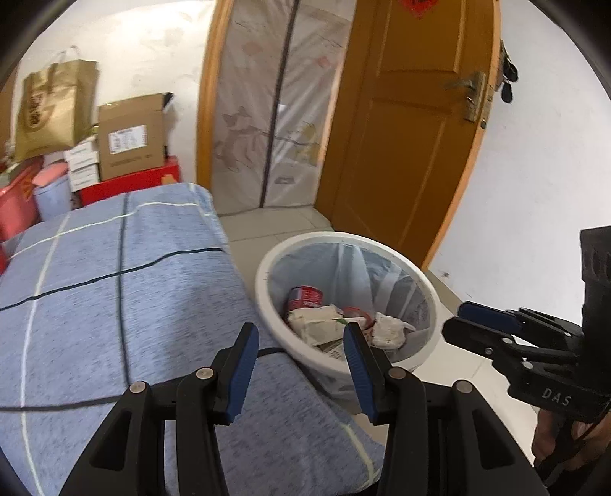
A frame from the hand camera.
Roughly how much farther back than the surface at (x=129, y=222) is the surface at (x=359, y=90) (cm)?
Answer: 67.8 cm
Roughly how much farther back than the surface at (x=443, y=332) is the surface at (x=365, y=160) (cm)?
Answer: 90.4 cm
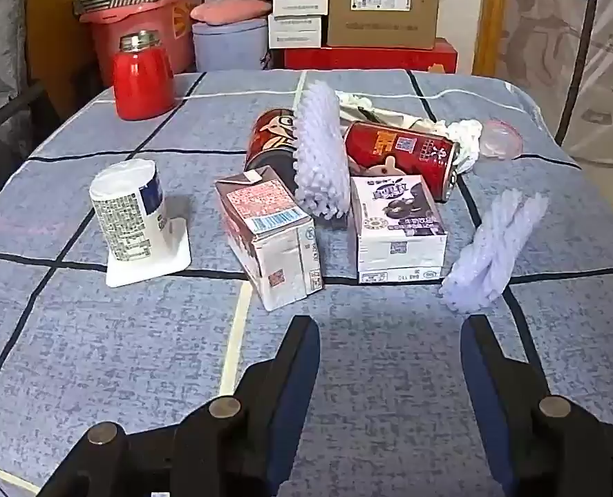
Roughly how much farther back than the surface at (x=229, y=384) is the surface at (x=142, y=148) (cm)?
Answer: 20.8 cm
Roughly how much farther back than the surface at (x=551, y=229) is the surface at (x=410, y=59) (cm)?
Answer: 57.9 cm
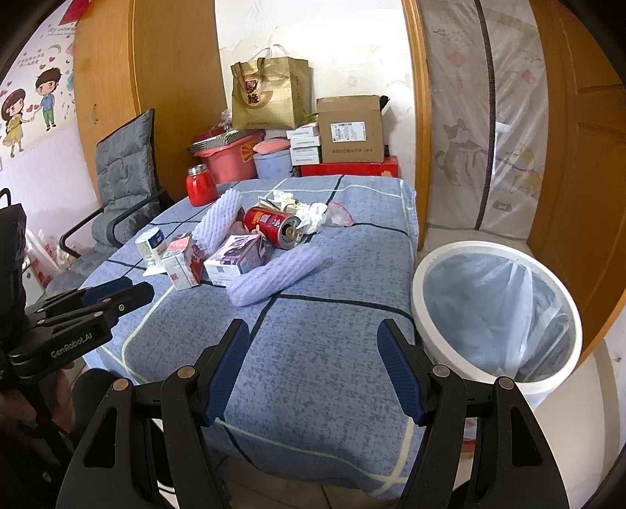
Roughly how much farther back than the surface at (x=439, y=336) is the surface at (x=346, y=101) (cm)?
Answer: 53.9 cm
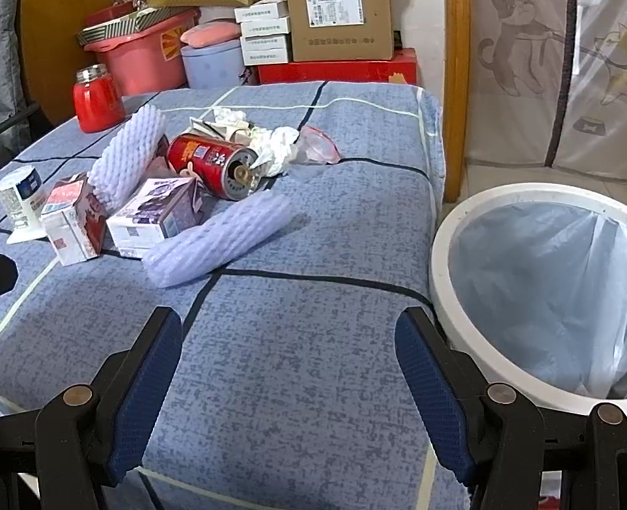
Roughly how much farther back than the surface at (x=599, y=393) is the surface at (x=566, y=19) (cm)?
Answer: 64.7 cm
